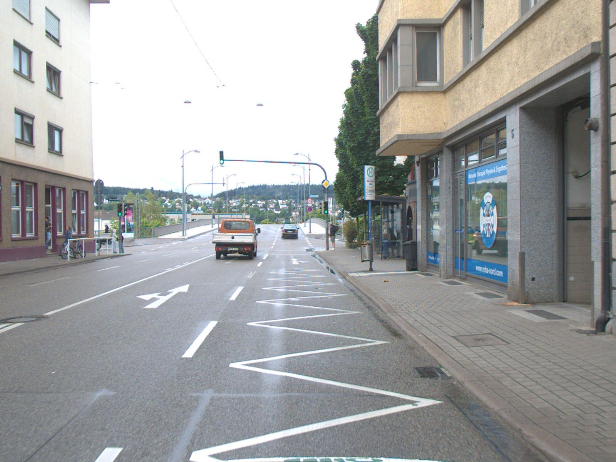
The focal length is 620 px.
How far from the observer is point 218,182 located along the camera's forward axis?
6707 centimetres

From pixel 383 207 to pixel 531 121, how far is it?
874 inches

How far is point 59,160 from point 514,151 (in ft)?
94.3

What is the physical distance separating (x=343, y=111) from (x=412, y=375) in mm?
27622

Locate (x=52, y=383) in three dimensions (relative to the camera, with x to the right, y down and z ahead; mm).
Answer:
(-2532, 1444, 6155)

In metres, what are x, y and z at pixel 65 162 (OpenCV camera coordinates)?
(-13.81, -3.73, 35.21)

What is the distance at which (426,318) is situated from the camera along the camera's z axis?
408 inches

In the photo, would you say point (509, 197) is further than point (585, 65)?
Yes

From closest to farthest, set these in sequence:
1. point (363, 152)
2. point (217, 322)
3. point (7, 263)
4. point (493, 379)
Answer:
point (493, 379), point (217, 322), point (7, 263), point (363, 152)

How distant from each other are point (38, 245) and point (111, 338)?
82.7 ft

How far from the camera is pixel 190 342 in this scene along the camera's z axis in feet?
27.8

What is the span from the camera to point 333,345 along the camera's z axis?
27.4 ft

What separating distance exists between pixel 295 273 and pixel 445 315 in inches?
438

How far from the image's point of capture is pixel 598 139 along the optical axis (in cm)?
860

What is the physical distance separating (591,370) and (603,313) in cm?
240

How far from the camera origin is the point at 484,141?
1418 centimetres

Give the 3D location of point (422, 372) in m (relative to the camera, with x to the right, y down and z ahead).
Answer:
(1.26, 1.49, 6.87)

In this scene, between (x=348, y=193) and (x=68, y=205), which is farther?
(x=348, y=193)

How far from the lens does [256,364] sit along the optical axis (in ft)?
23.3

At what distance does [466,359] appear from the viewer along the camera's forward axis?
7291mm

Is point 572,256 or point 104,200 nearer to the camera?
point 572,256

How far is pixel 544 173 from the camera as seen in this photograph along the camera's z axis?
1134 cm

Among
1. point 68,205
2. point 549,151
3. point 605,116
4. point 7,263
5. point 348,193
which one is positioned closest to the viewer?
point 605,116
